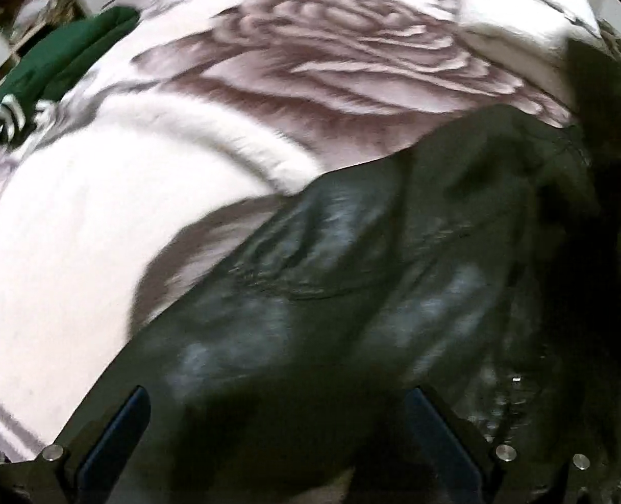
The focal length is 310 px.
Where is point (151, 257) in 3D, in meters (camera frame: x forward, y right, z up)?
(0.197, -0.109, -0.002)

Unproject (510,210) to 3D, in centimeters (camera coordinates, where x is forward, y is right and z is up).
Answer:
(17.7, 13.3, 3.2)

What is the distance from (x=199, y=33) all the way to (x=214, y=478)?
0.46 meters

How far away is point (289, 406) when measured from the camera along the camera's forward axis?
136mm

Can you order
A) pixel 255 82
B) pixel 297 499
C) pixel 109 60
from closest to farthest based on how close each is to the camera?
pixel 297 499 → pixel 255 82 → pixel 109 60

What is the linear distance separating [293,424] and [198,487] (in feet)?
0.20

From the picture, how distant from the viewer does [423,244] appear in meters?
0.17

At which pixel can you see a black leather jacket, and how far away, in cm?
(377, 305), 15.7 cm

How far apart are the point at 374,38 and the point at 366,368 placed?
0.36 meters

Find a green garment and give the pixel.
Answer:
[66, 60]

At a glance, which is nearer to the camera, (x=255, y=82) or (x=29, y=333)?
(x=29, y=333)

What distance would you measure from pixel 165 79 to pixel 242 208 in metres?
0.21

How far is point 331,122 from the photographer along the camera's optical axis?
0.24 m

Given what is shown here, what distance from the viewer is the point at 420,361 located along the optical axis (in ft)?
0.48

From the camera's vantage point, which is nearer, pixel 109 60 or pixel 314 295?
pixel 314 295

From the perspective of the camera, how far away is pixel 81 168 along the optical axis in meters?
0.24

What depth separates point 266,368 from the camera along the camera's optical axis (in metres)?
0.14

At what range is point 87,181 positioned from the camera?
0.23 metres

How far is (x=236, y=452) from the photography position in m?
0.12
